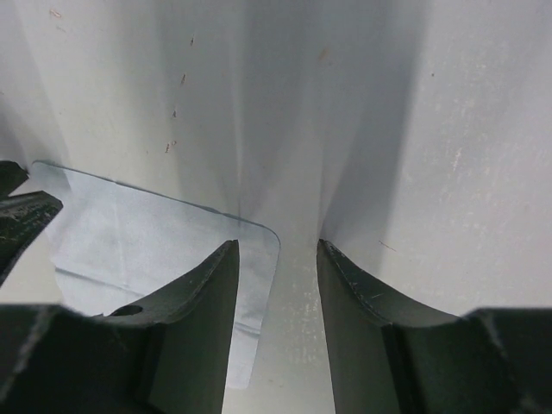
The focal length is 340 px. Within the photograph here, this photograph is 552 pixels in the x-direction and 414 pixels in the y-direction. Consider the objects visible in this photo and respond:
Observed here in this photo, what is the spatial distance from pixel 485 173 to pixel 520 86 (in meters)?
0.030

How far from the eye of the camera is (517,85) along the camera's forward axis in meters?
0.105

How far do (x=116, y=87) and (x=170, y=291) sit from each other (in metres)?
0.097

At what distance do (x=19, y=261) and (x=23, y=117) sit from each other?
0.110 metres

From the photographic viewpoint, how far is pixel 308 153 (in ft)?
0.438

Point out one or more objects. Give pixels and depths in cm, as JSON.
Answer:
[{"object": "cloth", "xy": [128, 233], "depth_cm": 18.0}]

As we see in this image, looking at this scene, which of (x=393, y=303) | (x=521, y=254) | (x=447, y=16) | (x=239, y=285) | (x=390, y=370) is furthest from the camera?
(x=239, y=285)

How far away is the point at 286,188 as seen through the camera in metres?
0.143

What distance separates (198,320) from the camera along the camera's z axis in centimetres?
7.8

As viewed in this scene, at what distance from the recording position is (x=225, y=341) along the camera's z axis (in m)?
0.113

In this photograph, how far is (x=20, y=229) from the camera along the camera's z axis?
0.498ft

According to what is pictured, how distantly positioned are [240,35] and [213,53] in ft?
0.040

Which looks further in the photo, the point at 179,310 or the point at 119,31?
the point at 119,31

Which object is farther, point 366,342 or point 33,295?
point 33,295

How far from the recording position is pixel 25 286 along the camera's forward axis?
0.764ft

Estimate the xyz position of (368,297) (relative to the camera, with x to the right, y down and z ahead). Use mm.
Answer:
(23, 24, 84)

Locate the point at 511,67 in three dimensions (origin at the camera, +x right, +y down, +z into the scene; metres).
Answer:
(0.072, -0.041, 0.104)

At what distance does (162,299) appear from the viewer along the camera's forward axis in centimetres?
8.3
